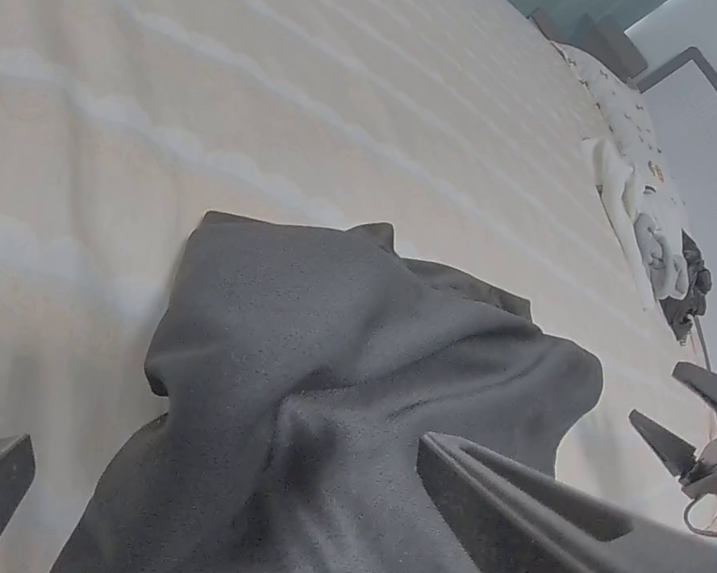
I'm wondering how far pixel column 453, row 458 is from pixel column 31, row 538.
a) 61 mm
b) 116 mm
Answer: b
Tell me the distance from the viewpoint to pixel column 31, row 538.
a) 86 mm
b) 45 mm
Answer: a
Given 72 mm, is pixel column 453, row 458 nearer the camera than that?
a) Yes
b) No
Answer: b
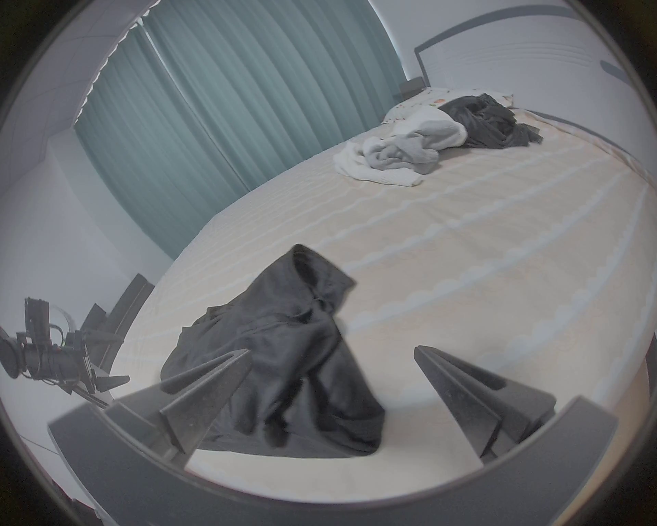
I'm wondering how far pixel column 432, row 356 is from pixel column 320, row 216.
a) 149 mm
b) 325 mm
Answer: b
Tell me the distance from the viewpoint to pixel column 442, row 128.
a) 126 mm
b) 261 mm
Answer: b
Given 200 mm, is pixel column 373, row 317 nearer the camera than that?
a) Yes
b) No
Answer: a
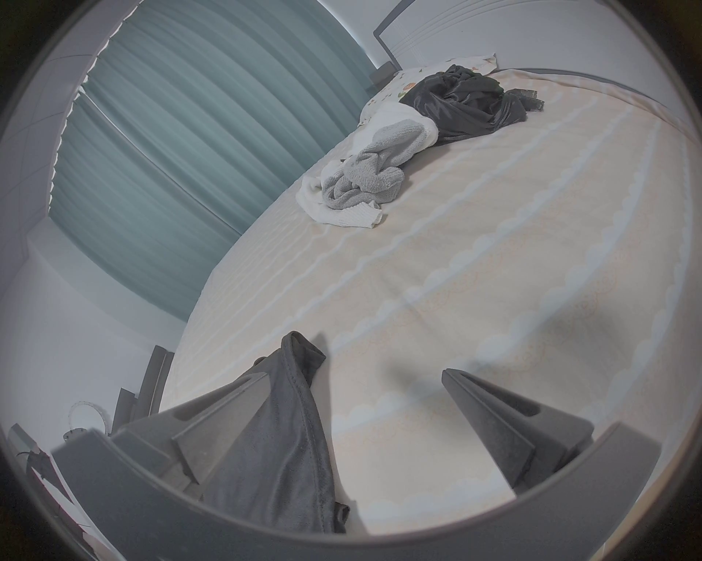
I'm wondering how far pixel column 378, row 210 is from pixel column 261, row 310.
a) 283 mm
b) 518 mm
Answer: a
Tell me the distance from the viewpoint to pixel column 445, row 234.
a) 184 mm
b) 118 mm
Answer: a
Given 800 mm, is pixel column 336, row 142 nearer the camera than that?
a) Yes
b) No
Answer: b
